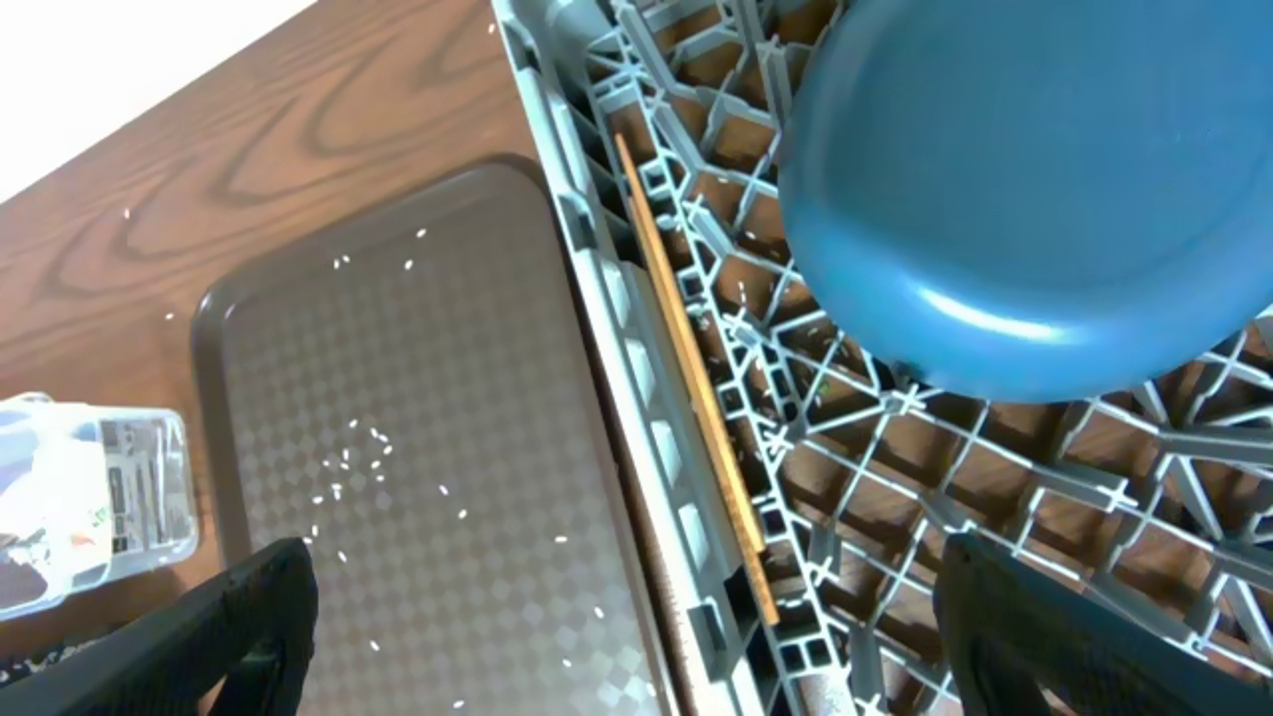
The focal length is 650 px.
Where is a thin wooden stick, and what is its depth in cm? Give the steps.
Location: (744, 524)
Edge pixels: (617, 135), (776, 621)
Size in the image = sqrt((776 - 617)^2 + (621 - 135)^2) = 511 px
Real size ≈ 27.8 cm
Depth = focal length * real size / size in the image = 650 * 27.8 / 511 = 35.4 cm
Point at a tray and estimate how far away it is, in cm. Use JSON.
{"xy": [408, 444], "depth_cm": 42.0}
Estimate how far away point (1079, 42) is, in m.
0.222
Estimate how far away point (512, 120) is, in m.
0.420
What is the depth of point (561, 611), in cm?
37.9
